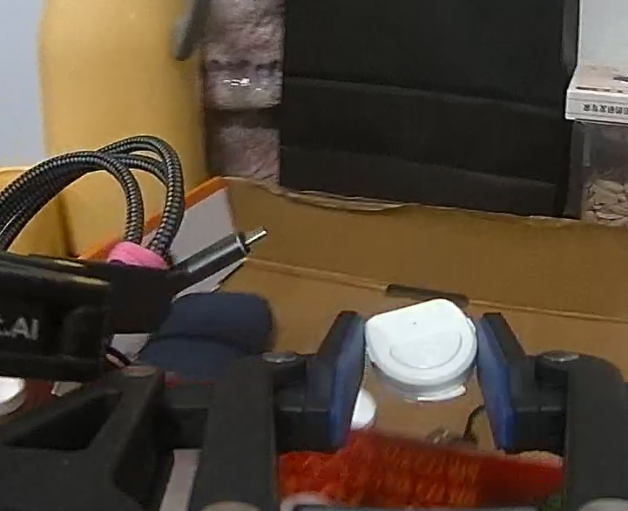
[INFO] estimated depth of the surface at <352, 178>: 57.4 centimetres
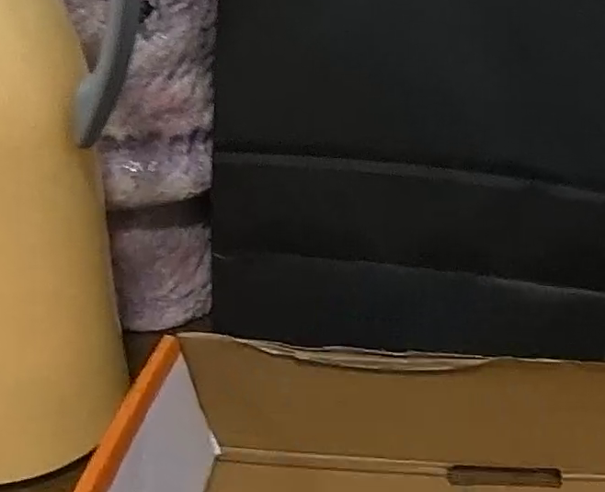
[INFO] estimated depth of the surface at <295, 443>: 32.3 centimetres
